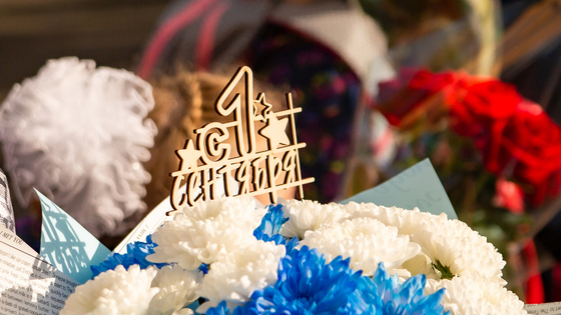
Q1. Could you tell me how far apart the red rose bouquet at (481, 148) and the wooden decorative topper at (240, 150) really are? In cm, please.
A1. My estimate is 36.3 centimetres.

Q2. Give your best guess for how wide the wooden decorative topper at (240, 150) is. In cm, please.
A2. 9.9 centimetres

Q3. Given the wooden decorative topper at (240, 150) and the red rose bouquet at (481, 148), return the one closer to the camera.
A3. The wooden decorative topper is closest.

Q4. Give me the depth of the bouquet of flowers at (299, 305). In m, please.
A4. That's 0.610 metres.

